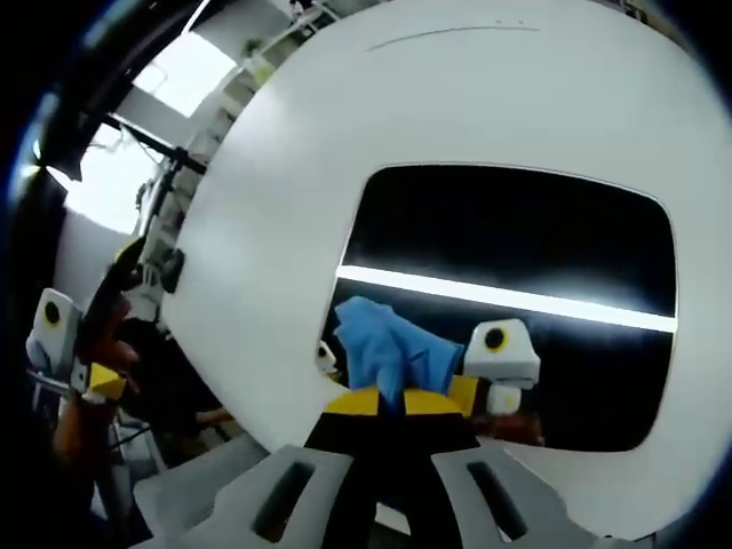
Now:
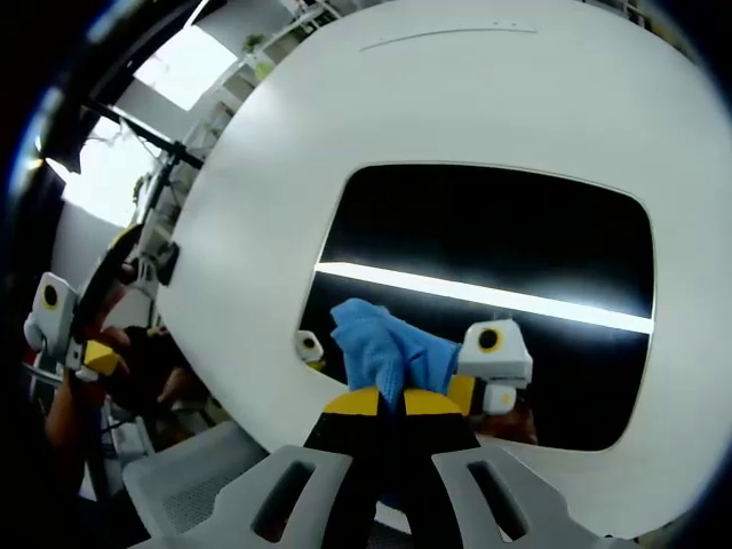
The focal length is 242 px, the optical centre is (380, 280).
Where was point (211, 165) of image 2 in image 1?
[214, 170]
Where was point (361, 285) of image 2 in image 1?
[380, 290]
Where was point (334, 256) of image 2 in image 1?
[354, 262]
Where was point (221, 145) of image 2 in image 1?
[224, 151]
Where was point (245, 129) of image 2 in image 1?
[249, 134]
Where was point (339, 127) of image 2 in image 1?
[347, 130]
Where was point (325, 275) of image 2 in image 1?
[346, 281]
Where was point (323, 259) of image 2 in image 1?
[343, 264]
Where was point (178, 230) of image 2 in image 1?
[183, 237]
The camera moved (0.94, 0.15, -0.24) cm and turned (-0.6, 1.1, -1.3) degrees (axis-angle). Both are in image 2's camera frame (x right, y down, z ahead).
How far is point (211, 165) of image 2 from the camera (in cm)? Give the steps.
Same point in image 1: (214, 170)
Lens distortion: too large to triangulate
Depth by eye ~ 42.9 cm
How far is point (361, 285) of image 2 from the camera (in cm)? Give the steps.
Same point in image 1: (380, 290)
Lens distortion: small
Corrected for the turn = (380, 290) rotated by (0.6, -1.1, 1.3) degrees = (375, 287)
Parallax in x = 375 - 361 = 14 px
Pixels from centre = 375 - 380 = -5 px
Depth = (focal length * move right - pixels from centre * move ahead) / parallax = (242 * 0.94 - (-5) * (-0.24)) / 14 = (227.48 - 1.2) / 14 = 226.28 / 14 = 16.2 cm
